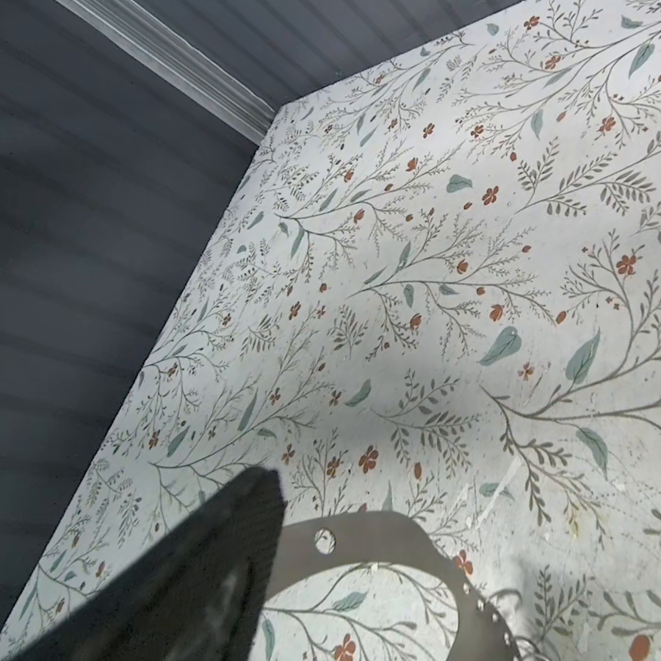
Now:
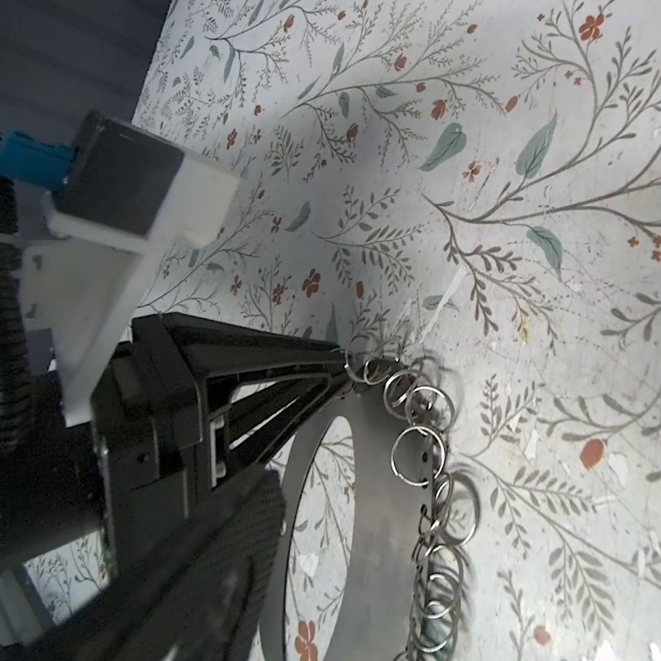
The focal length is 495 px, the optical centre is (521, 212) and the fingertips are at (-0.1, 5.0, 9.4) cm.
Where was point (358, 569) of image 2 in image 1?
out of view
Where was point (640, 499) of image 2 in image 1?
out of view
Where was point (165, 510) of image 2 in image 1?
out of view
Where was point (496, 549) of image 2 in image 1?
out of view
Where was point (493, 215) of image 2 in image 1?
[545, 413]
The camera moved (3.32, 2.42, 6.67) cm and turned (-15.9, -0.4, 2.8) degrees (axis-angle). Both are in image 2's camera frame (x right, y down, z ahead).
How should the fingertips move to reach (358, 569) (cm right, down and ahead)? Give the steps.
Match in image 1: out of view, so can't triangulate
Estimated depth ~ 22.7 cm
Right of the camera ~ -7.4 cm
Down from the camera ~ 15.4 cm
From the fingertips = (right, down, depth) - fingertips = (-7.4, 15.4, 22.7) - (-0.1, 5.0, 9.4) = (-7.3, 10.4, 13.3) cm
Between the fingers? no
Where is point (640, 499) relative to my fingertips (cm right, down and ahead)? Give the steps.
Match in image 1: out of view, so can't triangulate
Estimated depth ~ 16.7 cm
Right of the camera ~ 4.0 cm
Down from the camera ~ 9.1 cm
From the fingertips = (right, down, depth) - fingertips = (4.0, 9.1, 16.7) - (-0.1, 5.0, 9.4) = (4.1, 4.1, 7.3) cm
Between the fingers? no
